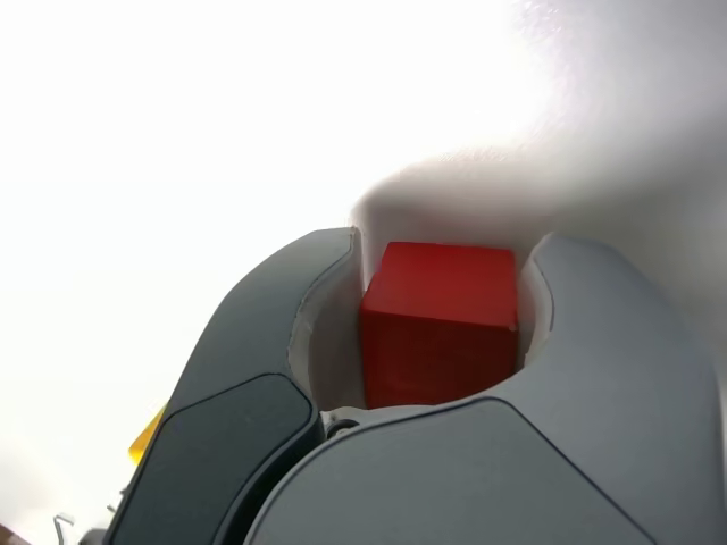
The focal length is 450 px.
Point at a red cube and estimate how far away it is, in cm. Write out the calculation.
Location: (437, 312)
Edges: (359, 326), (516, 322)
Apparent size = √((516 - 359)² + (326 - 322)²) = 157 px
True size ≈ 3.9 cm
Distance = focal length · true size / apparent size = 450 · 3.9 / 157 = 11.2 cm
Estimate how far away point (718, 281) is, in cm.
13.3
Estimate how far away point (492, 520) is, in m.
0.050
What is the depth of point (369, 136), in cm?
14.0
